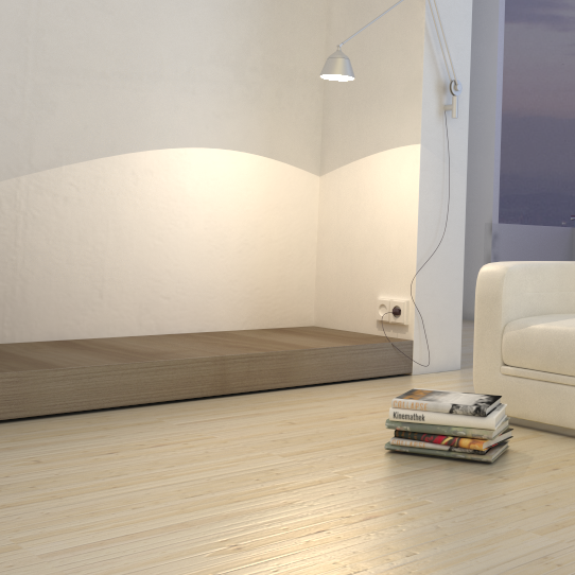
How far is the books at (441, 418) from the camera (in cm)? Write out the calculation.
Opposite edges: (389, 418), (506, 415)
Actual size ≈ 35.9 cm
Size in pixels = √((506 - 389)² + (418 - 415)²) = 117 px
Focal length ≈ 940 px
Distance = focal length × actual size / size in pixels = 940 × 35.9 / 117 = 288.4 cm
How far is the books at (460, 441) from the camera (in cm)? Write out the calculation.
Opposite edges: (393, 438), (511, 437)
Actual size ≈ 35.8 cm
Size in pixels = √((511 - 393)² + (438 - 437)²) = 118 px
Distance = focal length × actual size / size in pixels = 940 × 35.8 / 118 = 285.2 cm
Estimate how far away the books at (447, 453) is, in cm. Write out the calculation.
Opposite edges: (384, 446), (508, 448)
Actual size ≈ 37.9 cm
Size in pixels = √((508 - 384)² + (448 - 446)²) = 124 px
Distance = focal length × actual size / size in pixels = 940 × 37.9 / 124 = 287.3 cm
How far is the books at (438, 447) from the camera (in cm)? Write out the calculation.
Opposite edges: (390, 440), (485, 453)
Actual size ≈ 29.5 cm
Size in pixels = √((485 - 390)² + (453 - 440)²) = 96 px
Distance = focal length × actual size / size in pixels = 940 × 29.5 / 96 = 288.9 cm
